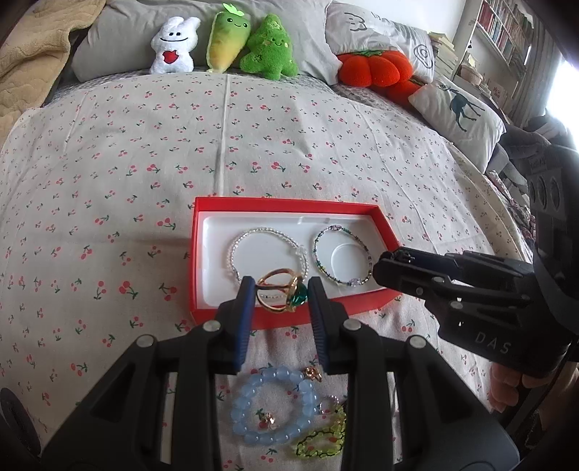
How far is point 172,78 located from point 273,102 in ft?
0.667

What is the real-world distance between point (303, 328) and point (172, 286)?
0.378 feet

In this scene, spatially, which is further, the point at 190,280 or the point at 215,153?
the point at 215,153

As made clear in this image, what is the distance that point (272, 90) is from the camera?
14.37 inches

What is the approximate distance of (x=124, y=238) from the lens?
173 millimetres

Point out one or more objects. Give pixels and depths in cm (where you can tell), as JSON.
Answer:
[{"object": "red box", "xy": [285, 204], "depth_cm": 18.9}, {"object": "gold ring", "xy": [282, 291]}, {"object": "cherry-print sheet", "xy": [108, 174], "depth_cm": 21.0}, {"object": "blue bracelet", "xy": [273, 405]}]

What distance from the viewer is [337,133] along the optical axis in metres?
0.375

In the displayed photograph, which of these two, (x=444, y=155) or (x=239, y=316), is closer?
(x=239, y=316)

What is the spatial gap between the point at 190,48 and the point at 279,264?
576 millimetres

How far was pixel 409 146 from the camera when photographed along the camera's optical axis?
0.429m

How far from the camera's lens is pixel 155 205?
0.678ft

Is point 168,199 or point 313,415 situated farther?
point 168,199

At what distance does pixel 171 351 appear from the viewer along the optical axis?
2.55 inches

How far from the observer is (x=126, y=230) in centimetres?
17.8

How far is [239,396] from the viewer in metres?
0.129

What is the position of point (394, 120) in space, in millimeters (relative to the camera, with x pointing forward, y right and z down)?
(475, 297, -280)

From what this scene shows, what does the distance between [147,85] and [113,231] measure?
0.299m

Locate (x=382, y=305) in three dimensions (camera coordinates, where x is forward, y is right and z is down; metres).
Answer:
(0.200, 0.104, 0.079)
